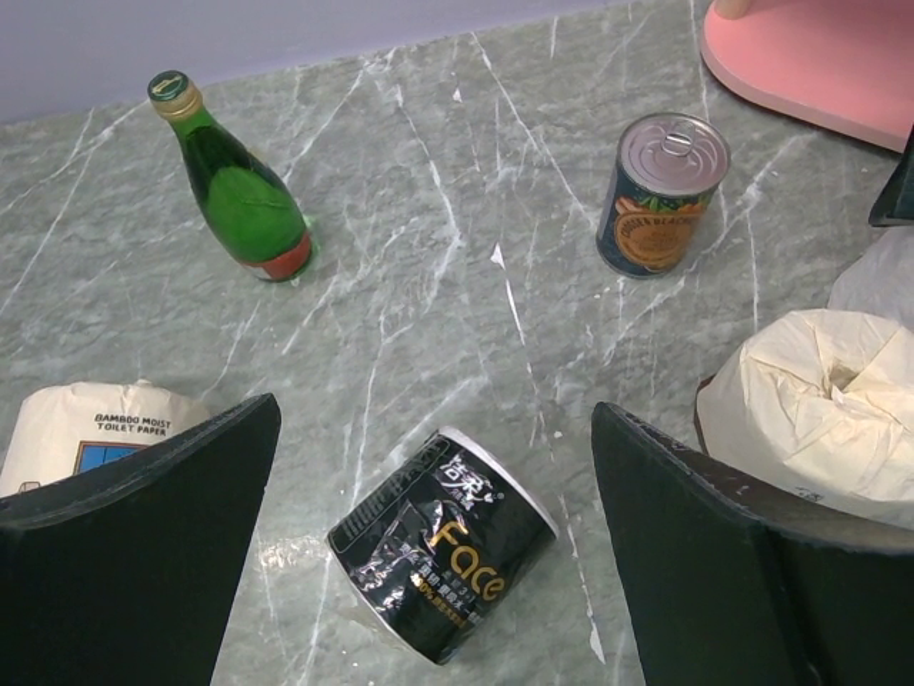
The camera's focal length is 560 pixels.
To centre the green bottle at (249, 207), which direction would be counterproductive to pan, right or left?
right
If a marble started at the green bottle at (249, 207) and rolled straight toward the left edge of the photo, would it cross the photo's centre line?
no
